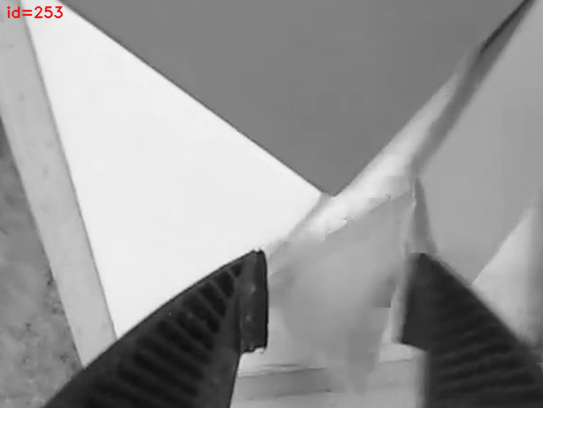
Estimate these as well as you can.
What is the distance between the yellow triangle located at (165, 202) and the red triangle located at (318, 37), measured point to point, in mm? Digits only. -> 46
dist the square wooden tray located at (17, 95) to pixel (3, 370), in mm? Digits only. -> 76
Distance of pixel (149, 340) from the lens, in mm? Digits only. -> 101
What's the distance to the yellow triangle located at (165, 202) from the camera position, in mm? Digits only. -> 128
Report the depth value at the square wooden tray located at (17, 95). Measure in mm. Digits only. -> 117
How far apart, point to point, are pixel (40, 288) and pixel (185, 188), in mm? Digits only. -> 47
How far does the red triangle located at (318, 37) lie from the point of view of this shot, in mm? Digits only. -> 112
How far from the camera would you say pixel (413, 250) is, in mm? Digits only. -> 137
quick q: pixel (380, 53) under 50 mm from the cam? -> no
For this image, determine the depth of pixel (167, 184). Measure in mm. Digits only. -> 126
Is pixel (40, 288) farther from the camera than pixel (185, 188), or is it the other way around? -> pixel (40, 288)
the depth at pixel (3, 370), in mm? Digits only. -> 160
